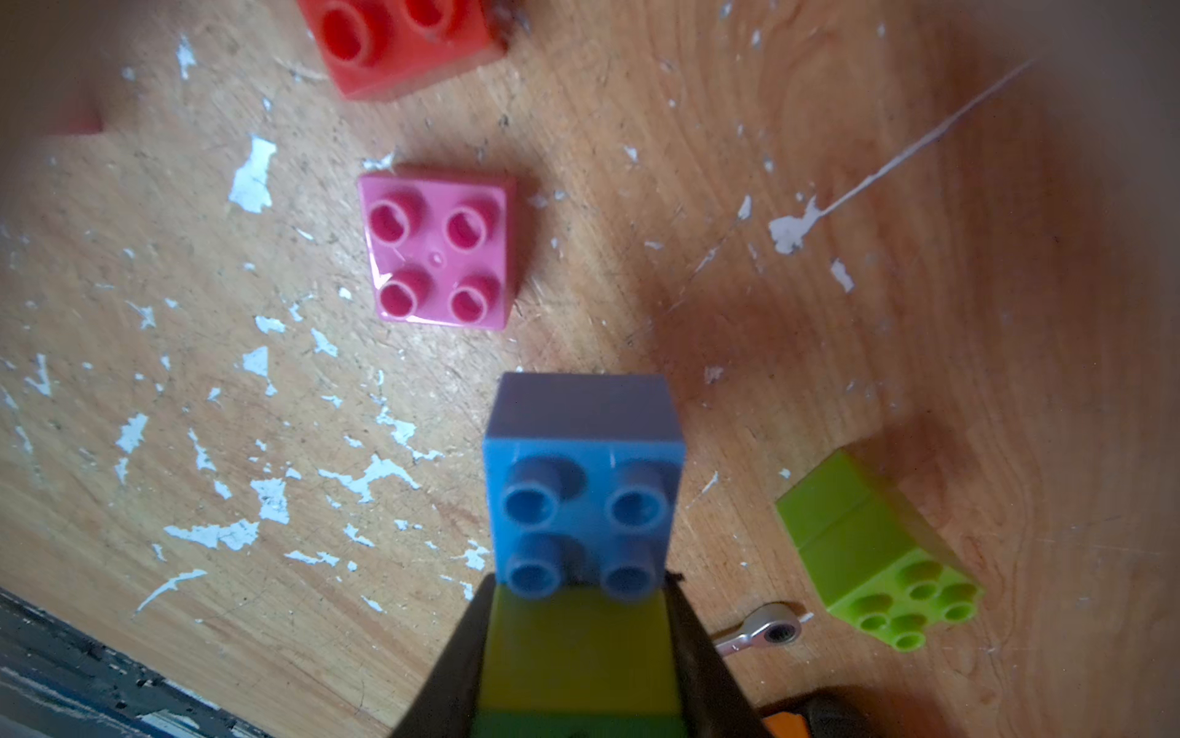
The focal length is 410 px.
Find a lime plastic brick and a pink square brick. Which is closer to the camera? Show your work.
Lime plastic brick: at (891, 582), depth ≈ 11.5 cm
Pink square brick: at (436, 219), depth ≈ 9.1 cm
Comparison: 9.1 < 11.5
Answer: pink square brick
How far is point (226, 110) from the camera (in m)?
0.099
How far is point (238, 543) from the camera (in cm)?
16.8
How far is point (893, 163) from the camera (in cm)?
10.3
